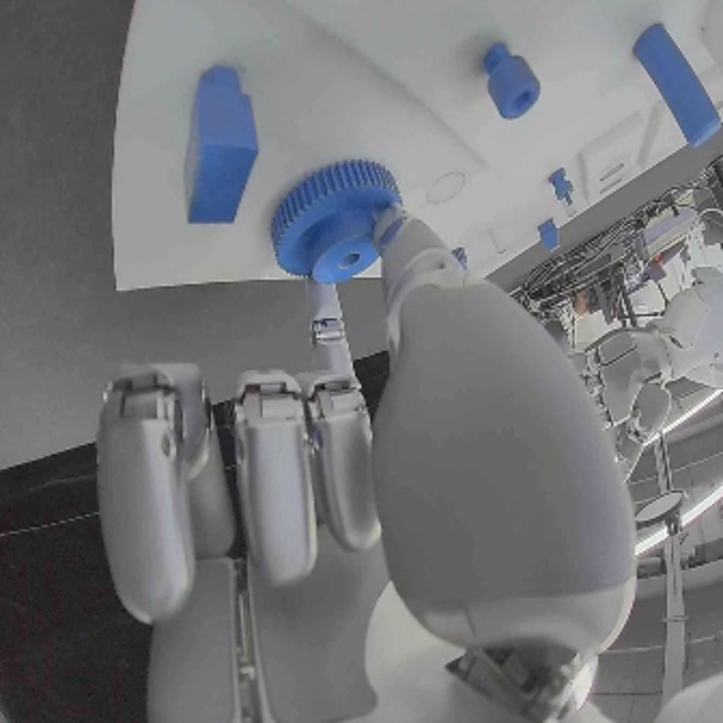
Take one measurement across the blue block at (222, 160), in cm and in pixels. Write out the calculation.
Actual size ~ 3.1 cm
Opposite edges: (222, 67), (222, 222)
Apparent size = 222 - 67 = 155 px
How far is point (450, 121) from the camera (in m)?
0.09
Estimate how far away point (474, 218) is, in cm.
20.0
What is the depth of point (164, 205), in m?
0.07
